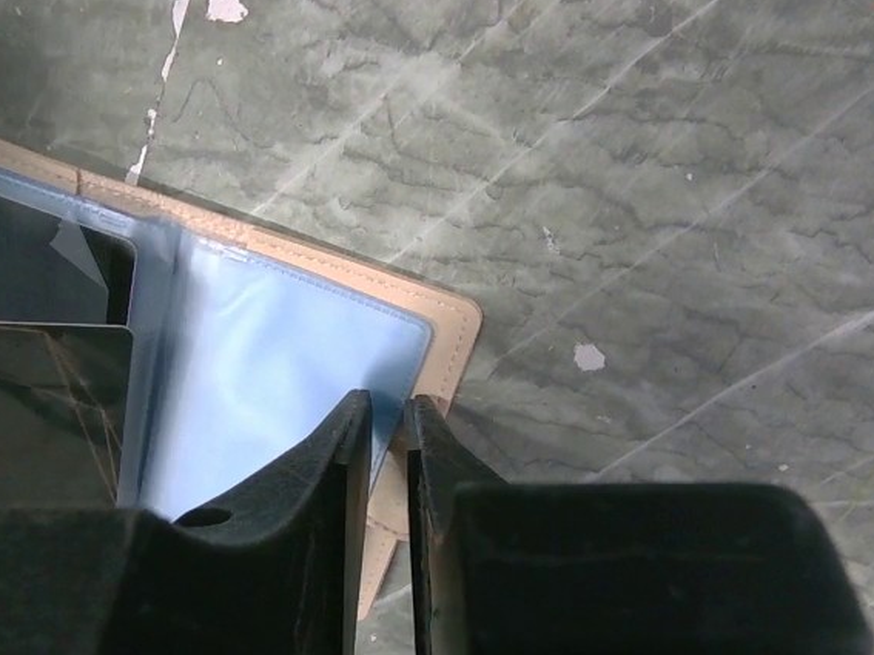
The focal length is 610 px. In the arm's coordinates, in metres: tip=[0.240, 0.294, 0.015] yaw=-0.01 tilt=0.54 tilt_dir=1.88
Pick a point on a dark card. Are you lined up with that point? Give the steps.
Dark card: at (16, 404)
Spot straight below the gripper: (404, 390)
Error right in the image ≈ -0.096 m
Error up in the image ≈ -0.003 m
Image right, in the arm's axes = (cos(yaw), sin(yaw)) = (cos(-0.01), sin(-0.01)) = (1.000, -0.010)
Image up, in the arm's axes = (-sin(yaw), cos(yaw)) = (0.010, 1.000)
Move = error right × image right + error up × image up = -0.096 × (1.000, -0.010) + (-0.003) × (0.010, 1.000) = (-0.096, -0.002) m
Goal = tip + move = (0.240, 0.294) + (-0.096, -0.002) = (0.144, 0.292) m
Length of the move = √((-0.096)² + (-0.002)²) = 0.096 m
Lined up (within 0.02 m)? 0.096 ≥ 0.02, so no
